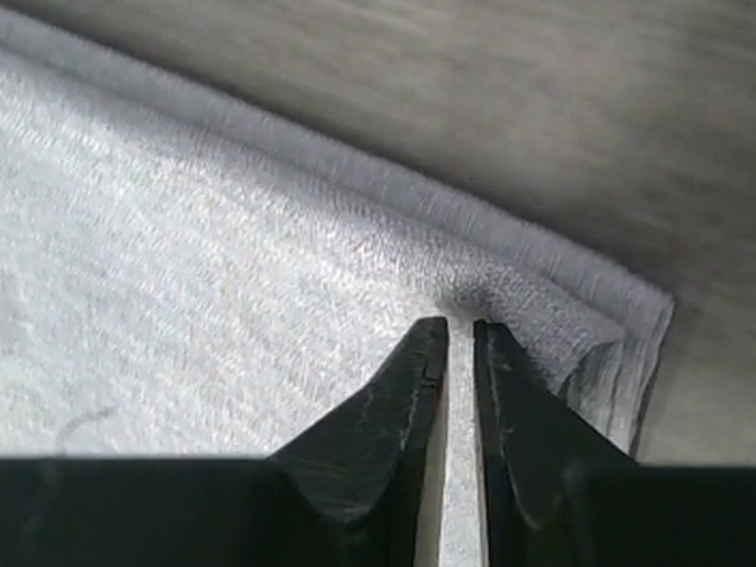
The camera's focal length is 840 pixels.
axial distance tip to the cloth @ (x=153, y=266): 50 mm
